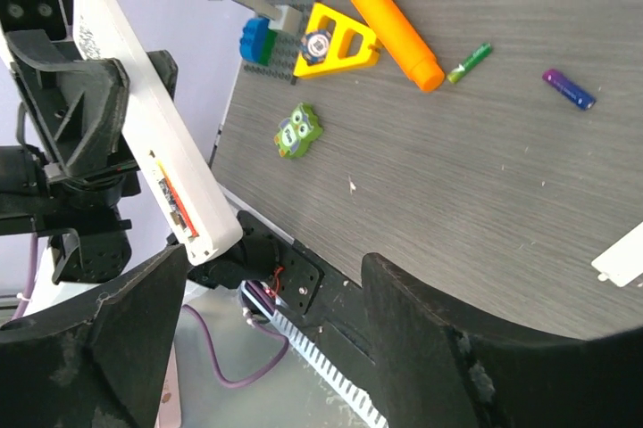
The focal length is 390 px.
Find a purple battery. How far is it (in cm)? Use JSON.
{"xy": [581, 98], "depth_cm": 29.0}
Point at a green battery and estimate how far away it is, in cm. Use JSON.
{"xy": [481, 53], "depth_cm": 34.9}
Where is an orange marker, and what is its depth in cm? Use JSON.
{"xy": [379, 21], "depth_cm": 40.5}
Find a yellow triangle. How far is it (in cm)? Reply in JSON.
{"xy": [339, 62], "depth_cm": 46.8}
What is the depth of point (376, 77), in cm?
44.5
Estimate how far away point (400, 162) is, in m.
0.42
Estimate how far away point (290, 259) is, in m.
0.52
